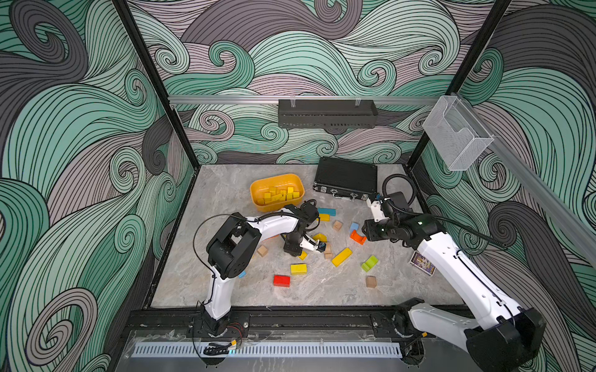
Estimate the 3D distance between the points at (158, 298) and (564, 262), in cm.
120.3
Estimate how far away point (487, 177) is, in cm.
79.3
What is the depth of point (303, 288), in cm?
83.2
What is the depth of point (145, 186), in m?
0.86
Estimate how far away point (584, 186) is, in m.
0.53
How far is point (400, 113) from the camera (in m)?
1.04
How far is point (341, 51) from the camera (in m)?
0.84
